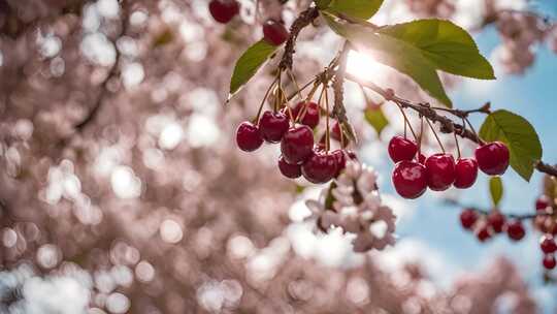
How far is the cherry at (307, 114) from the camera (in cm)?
71.4
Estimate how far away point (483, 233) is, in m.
1.089
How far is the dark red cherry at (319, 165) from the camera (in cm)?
60.8
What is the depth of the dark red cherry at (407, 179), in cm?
62.9
